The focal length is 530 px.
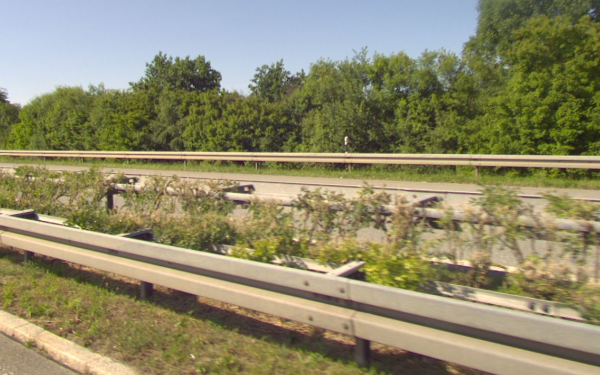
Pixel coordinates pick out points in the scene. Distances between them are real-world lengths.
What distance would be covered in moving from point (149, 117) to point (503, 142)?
18.0 m

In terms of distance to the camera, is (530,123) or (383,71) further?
(383,71)

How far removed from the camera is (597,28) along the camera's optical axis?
1702 centimetres

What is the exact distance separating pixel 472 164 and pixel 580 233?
40.9 feet

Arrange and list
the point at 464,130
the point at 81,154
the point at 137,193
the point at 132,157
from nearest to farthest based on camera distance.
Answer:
the point at 137,193, the point at 464,130, the point at 132,157, the point at 81,154

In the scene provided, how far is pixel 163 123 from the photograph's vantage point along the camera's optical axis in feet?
89.1

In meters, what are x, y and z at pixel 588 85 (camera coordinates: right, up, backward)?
(8.49, 3.00, -16.72)

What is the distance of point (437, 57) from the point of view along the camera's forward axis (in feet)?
63.0

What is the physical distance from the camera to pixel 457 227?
3.66 meters

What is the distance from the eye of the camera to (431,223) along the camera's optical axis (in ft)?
11.9

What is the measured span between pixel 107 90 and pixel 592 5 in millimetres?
27172

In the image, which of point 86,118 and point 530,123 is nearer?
point 530,123

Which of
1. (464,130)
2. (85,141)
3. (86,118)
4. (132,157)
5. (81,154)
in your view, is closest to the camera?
(464,130)

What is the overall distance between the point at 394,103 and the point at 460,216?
16514 millimetres

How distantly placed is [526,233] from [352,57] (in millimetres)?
18390

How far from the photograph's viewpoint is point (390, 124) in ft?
65.4

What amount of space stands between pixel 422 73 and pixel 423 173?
4.23m

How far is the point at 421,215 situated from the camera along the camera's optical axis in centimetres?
403

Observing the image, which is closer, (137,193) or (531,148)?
(137,193)

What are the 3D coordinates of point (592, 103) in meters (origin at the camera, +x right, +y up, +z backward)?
(8.51, 2.46, -16.59)

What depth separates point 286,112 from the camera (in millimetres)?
23339

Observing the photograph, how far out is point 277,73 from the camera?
142 feet

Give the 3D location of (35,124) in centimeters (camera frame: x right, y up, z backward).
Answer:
(-1832, 416, -3432)
